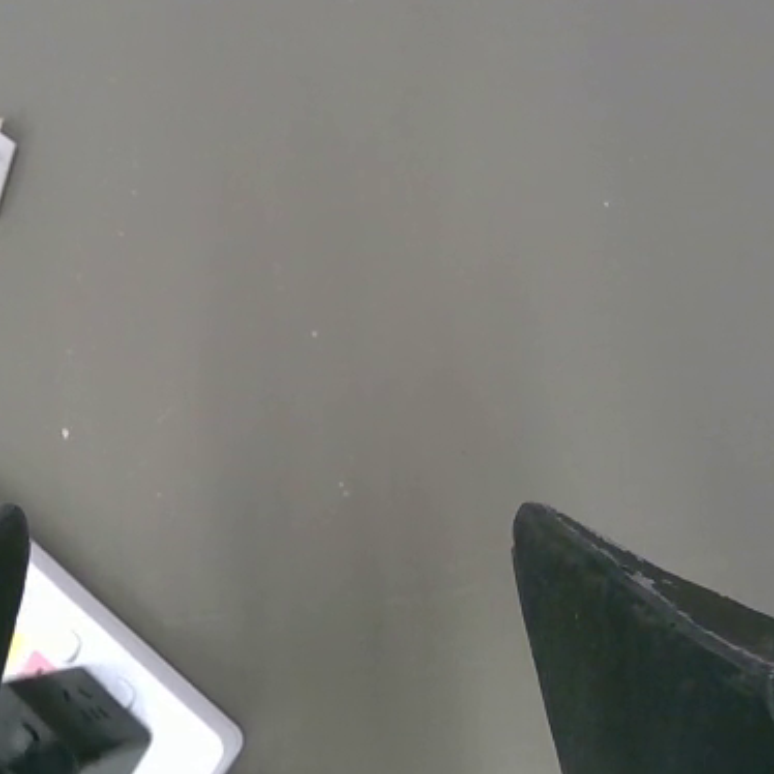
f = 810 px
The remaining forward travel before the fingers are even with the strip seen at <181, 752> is 4 cm.
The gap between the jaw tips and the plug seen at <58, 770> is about 26 cm.
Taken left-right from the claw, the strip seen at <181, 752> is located 5 cm to the left.
